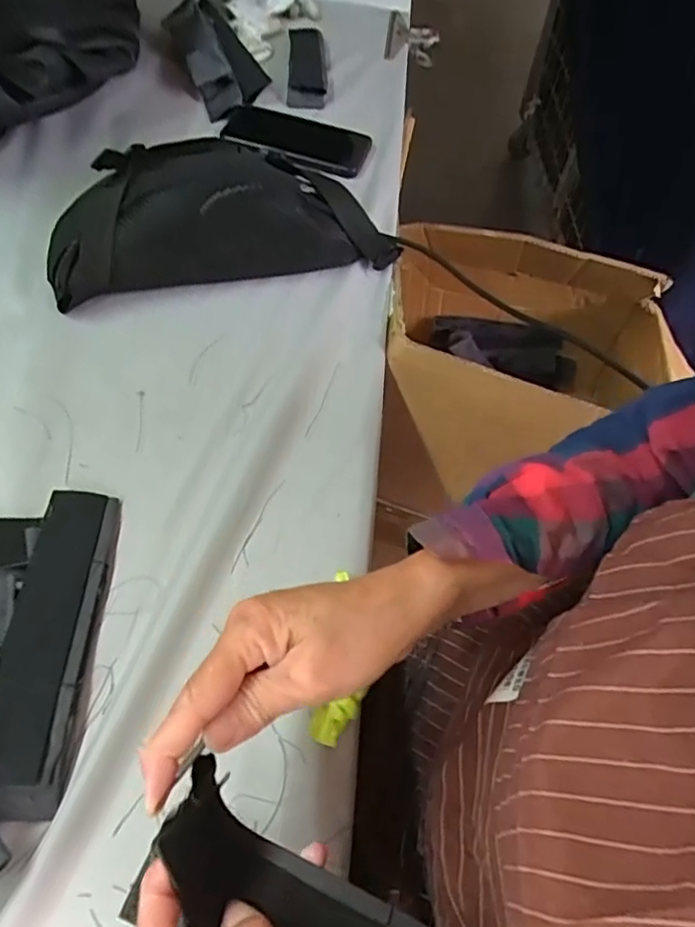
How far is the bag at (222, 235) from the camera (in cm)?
54.1
